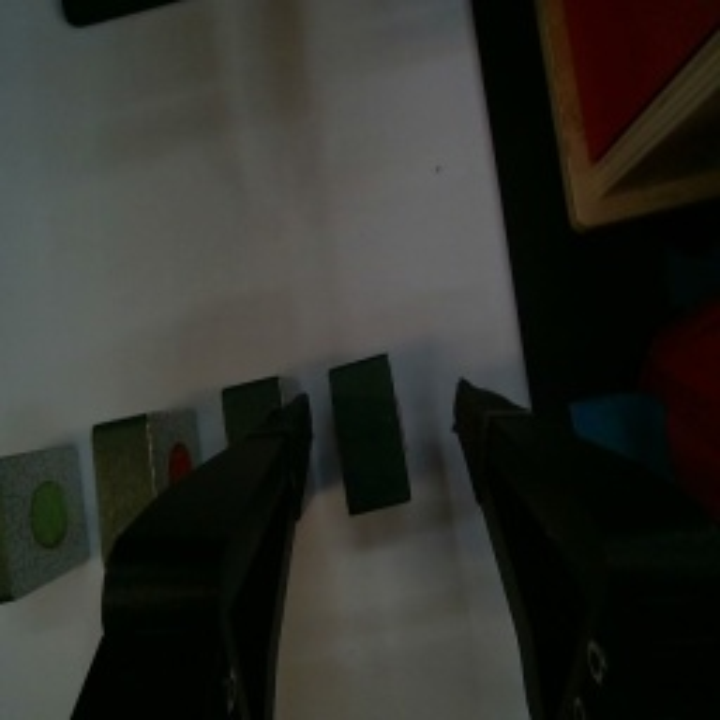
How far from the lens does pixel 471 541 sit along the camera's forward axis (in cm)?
17.2

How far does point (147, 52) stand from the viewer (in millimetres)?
188

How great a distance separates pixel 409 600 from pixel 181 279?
0.441 feet

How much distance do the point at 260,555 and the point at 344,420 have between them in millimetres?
43

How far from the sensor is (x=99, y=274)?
185mm

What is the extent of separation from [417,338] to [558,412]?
60mm

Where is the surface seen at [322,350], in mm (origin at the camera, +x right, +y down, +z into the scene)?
(-16, -3, 178)

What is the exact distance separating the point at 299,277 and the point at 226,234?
34mm

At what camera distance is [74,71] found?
0.190 m

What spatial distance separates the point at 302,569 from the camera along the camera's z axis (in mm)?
175

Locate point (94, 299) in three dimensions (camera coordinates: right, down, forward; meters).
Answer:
(-0.113, -0.020, 0.184)

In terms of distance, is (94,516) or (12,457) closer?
(12,457)

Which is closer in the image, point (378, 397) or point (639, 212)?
point (378, 397)

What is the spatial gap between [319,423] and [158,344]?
0.071 metres

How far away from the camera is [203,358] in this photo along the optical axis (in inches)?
7.11

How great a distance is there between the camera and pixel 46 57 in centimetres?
19.1

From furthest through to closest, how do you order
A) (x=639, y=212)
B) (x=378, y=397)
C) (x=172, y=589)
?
1. (x=639, y=212)
2. (x=378, y=397)
3. (x=172, y=589)

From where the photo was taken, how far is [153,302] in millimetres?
183

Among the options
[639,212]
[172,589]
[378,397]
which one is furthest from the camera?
[639,212]

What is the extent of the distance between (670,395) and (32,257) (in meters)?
0.254

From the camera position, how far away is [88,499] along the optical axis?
0.180 metres

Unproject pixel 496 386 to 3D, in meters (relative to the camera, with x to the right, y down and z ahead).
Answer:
(0.053, 0.008, 0.174)
